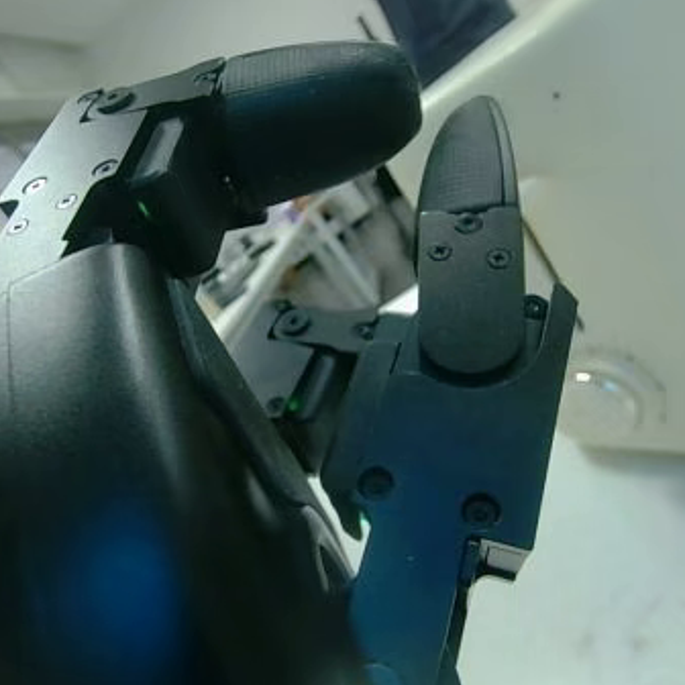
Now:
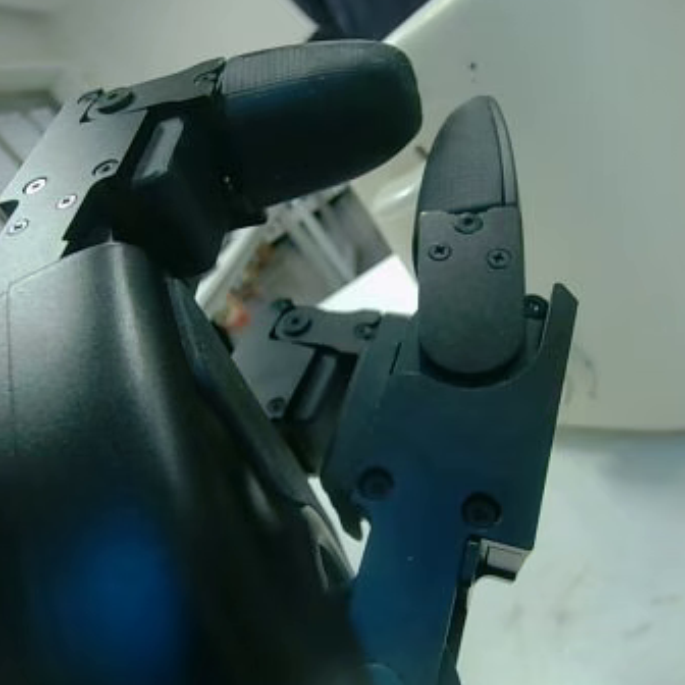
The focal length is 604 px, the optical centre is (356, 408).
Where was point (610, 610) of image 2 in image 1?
out of view
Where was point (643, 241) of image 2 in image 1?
out of view
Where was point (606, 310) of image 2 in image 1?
[682, 334]
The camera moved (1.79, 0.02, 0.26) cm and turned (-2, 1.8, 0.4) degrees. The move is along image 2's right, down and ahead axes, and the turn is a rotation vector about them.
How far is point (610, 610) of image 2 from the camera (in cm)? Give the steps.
Match in image 1: out of view, so can't triangulate
Depth ≈ 19.1 cm
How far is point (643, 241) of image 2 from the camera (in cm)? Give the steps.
Match in image 1: out of view, so can't triangulate
Depth ≈ 17.3 cm
